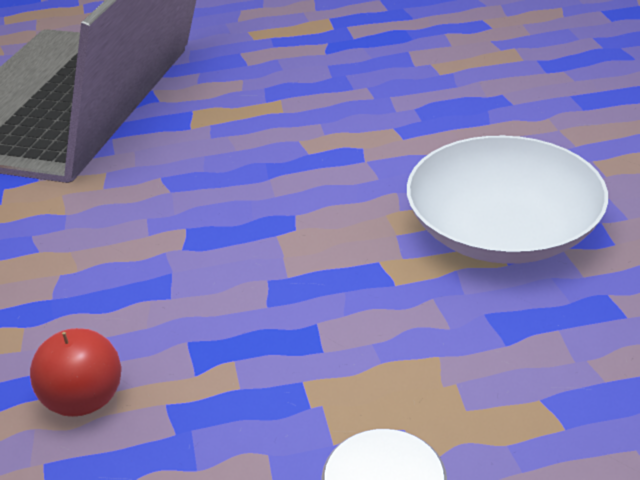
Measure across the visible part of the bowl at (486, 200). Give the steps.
Real span: about 17.2 cm
Edge pixels: (409, 200), (607, 200)
Span in the image = 607 - 409 = 198 px
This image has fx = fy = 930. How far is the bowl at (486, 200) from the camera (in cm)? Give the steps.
Depth = focal length * real span / span in the image = 930 * 17.2 / 198 = 80.8 cm
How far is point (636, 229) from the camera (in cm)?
84.4
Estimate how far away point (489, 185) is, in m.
0.894
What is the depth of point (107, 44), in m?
0.888
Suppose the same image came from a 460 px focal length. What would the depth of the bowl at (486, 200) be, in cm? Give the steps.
Depth = focal length * real span / span in the image = 460 * 17.2 / 198 = 40.0 cm
